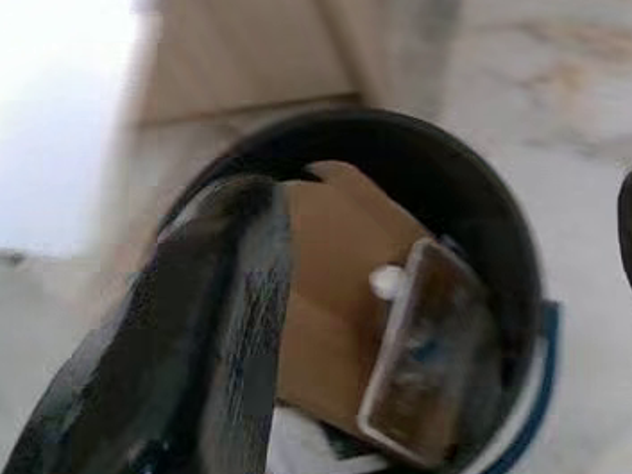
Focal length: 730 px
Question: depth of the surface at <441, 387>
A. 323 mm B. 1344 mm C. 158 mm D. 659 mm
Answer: D.

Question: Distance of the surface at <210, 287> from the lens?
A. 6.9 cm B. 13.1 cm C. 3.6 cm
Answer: A.

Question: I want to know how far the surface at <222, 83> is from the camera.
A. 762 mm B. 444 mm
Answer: A.

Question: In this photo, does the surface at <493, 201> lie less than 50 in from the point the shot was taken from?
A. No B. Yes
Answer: B.

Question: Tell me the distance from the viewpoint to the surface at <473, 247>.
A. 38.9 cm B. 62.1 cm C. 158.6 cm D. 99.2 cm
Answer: B.

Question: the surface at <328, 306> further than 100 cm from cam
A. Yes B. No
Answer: B.

